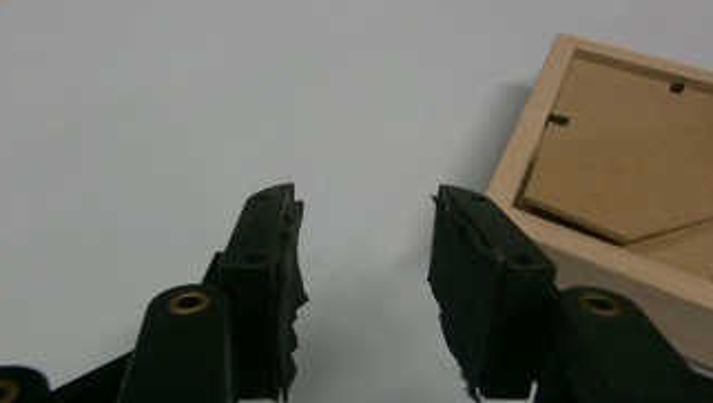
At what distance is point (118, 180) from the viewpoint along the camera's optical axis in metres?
0.191

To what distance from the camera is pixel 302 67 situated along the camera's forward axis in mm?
246

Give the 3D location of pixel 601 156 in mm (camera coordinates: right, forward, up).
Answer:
(80, 165, 15)

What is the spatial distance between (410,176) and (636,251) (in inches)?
3.31

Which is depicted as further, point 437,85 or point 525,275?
point 437,85

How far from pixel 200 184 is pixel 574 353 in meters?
0.158

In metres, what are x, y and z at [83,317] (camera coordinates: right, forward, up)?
(-0.090, 0.151, -0.038)

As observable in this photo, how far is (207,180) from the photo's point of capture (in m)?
0.193

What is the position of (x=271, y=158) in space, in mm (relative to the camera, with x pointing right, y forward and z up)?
(-37, 203, 18)

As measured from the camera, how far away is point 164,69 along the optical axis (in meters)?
0.241

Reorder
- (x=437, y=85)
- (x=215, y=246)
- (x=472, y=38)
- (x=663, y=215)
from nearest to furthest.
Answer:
(x=663, y=215) < (x=215, y=246) < (x=437, y=85) < (x=472, y=38)

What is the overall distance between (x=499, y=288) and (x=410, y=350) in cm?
8.2

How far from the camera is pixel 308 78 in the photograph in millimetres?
240

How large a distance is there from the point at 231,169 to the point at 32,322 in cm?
9.0

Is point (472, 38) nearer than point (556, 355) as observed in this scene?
No

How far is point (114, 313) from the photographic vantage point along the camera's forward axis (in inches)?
6.00

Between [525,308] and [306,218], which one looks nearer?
[525,308]

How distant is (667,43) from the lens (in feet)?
0.891

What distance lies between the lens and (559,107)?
18.9 cm

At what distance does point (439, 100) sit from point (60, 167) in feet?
0.562

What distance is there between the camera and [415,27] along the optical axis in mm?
275

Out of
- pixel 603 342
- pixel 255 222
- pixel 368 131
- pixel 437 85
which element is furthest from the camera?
pixel 437 85
